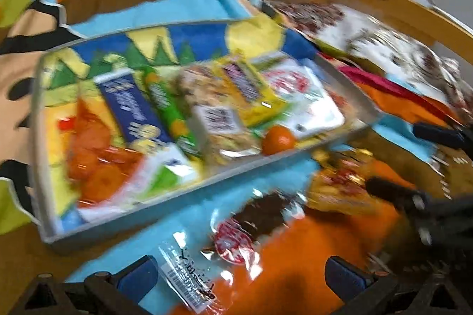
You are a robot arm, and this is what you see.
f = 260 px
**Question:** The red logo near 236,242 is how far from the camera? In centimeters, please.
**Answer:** Roughly 18.7 cm from the viewpoint.

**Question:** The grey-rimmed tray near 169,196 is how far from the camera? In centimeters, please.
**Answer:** Roughly 16.5 cm from the viewpoint.

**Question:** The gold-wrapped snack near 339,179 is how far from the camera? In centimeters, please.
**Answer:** Roughly 21.6 cm from the viewpoint.

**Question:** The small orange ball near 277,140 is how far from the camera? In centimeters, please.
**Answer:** Roughly 21.8 cm from the viewpoint.

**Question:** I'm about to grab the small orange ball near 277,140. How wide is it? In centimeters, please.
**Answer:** Best guess: 3.0 cm.

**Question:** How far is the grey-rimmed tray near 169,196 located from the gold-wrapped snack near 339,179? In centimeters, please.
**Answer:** 14.2 cm

